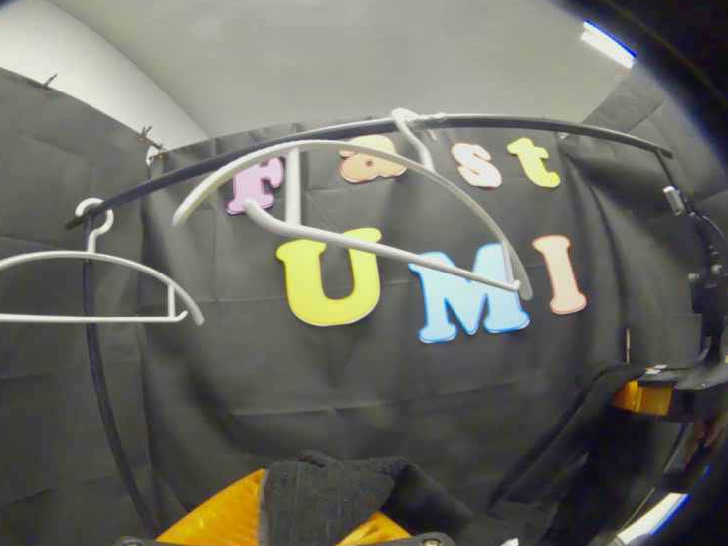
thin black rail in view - Y
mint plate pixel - no mint plate in view
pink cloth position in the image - not in the image
